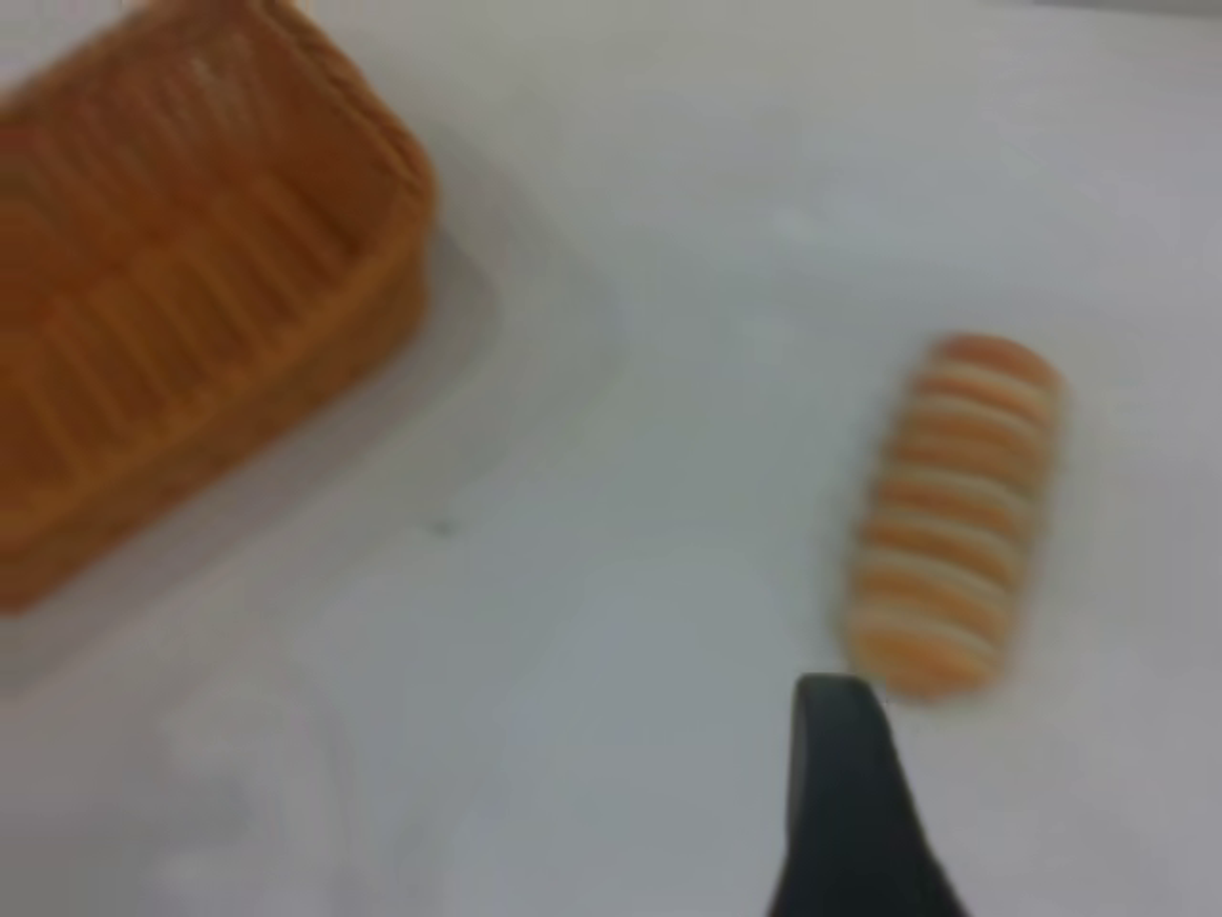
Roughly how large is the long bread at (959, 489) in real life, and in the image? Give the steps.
Real size ≈ 13.9 cm
Opposite edges: (905, 697), (999, 336)
Size in pixels = √((999 - 905)² + (697 - 336)²) = 373 px
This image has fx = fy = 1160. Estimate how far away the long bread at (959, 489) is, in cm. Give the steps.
Depth = focal length · real size / size in pixels = 1160 · 13.9 / 373 = 43.2 cm
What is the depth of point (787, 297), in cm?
51.1
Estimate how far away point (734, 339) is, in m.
0.51
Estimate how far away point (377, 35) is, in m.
0.62
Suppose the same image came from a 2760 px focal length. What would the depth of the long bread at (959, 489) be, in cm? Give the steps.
Depth = focal length · real size / size in pixels = 2760 · 13.9 / 373 = 102.9 cm
